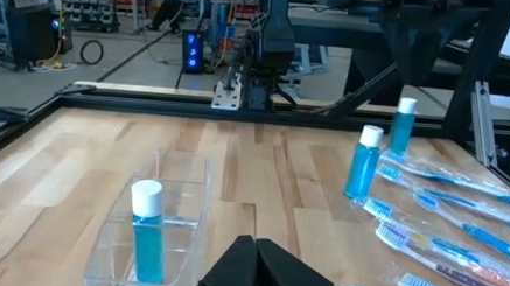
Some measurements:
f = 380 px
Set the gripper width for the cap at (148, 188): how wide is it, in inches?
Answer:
0.8
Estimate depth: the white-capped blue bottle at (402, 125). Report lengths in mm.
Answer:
600
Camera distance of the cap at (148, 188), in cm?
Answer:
28.2
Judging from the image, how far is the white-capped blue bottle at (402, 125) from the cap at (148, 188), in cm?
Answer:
47.9
